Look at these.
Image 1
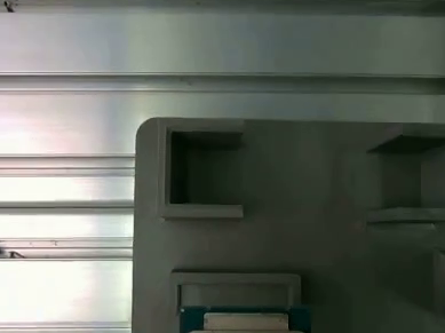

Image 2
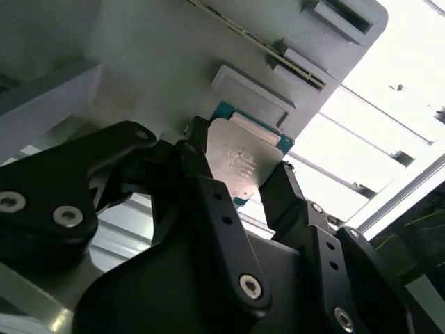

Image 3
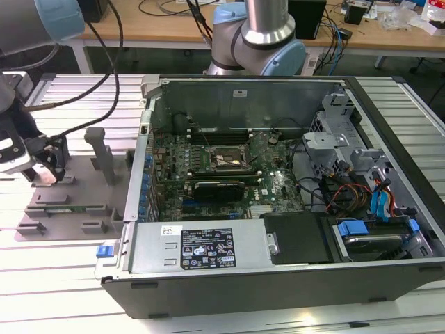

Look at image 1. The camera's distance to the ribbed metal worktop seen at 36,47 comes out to 22.2 cm.
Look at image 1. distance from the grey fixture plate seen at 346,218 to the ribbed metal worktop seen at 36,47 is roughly 16.9 cm
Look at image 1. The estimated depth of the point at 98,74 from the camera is 22.2 cm.
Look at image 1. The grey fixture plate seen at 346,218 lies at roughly 21.0 cm from the camera.
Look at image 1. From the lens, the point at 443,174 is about 19.3 cm away.
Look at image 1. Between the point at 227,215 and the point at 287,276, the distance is 4.6 cm.
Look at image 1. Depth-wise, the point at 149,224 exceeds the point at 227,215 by 3.6 cm.
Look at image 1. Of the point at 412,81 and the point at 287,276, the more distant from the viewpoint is the point at 412,81.
